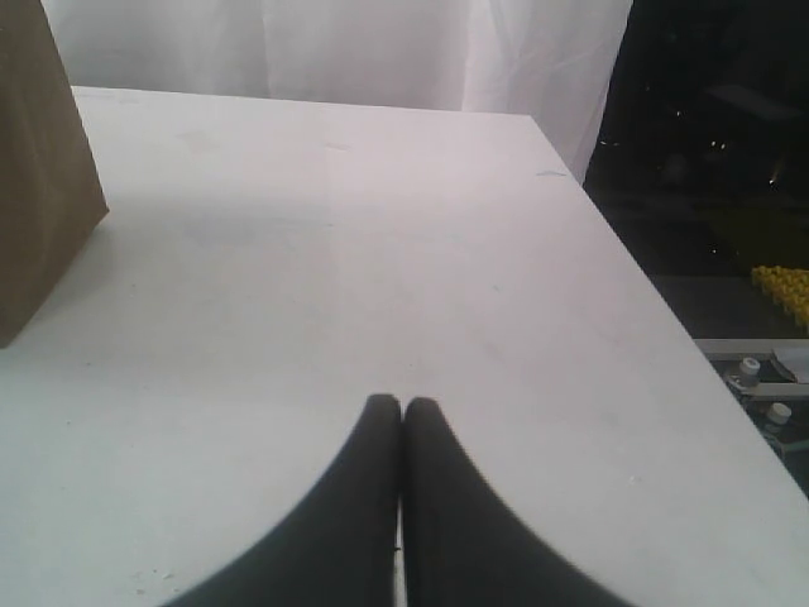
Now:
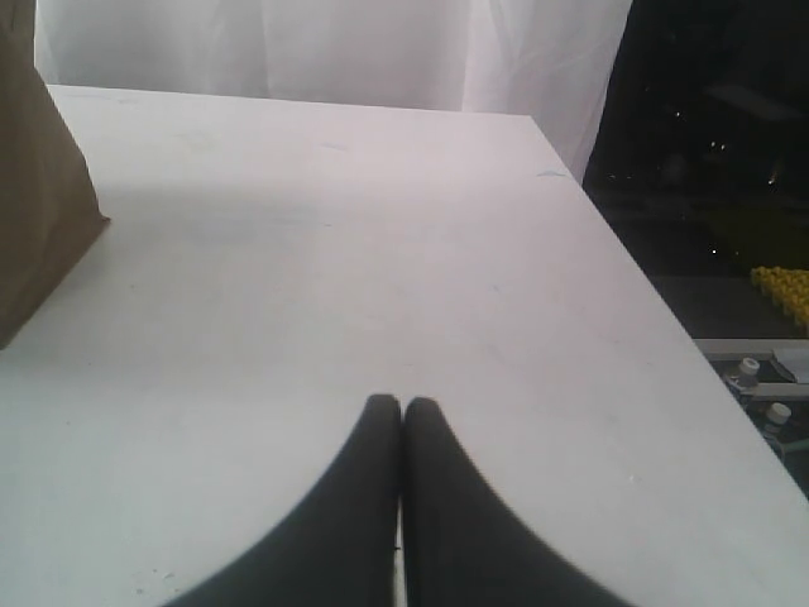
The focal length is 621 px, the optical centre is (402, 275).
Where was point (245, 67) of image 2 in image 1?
[246, 67]
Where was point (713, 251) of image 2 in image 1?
[713, 250]
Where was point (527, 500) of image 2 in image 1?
[528, 500]
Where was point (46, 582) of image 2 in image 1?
[48, 581]
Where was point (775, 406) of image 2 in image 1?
[775, 406]
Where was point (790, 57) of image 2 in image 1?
[791, 57]
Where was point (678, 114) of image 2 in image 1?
[678, 114]
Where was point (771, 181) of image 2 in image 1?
[772, 180]
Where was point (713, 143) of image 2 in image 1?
[713, 143]
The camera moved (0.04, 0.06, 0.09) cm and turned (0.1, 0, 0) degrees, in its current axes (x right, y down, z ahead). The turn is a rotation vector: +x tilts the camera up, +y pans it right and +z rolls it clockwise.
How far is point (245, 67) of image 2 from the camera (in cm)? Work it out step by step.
Match in image 1: (246, 67)
Lens distortion: small
Corrected for the turn = (246, 67) rotated by (-0.1, 0, 0) degrees = (246, 68)
Shift in x = 246 - 245 = 1 px, too small to triangulate
Depth by eye ≈ 77.9 cm
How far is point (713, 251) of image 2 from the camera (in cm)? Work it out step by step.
Match in image 1: (713, 250)
Lens distortion: small
Corrected for the turn = (713, 250) rotated by (-0.1, 0, 0) degrees = (713, 251)
Shift in x = 713 - 713 = 0 px, too small to triangulate
Depth by eye ≈ 194.0 cm
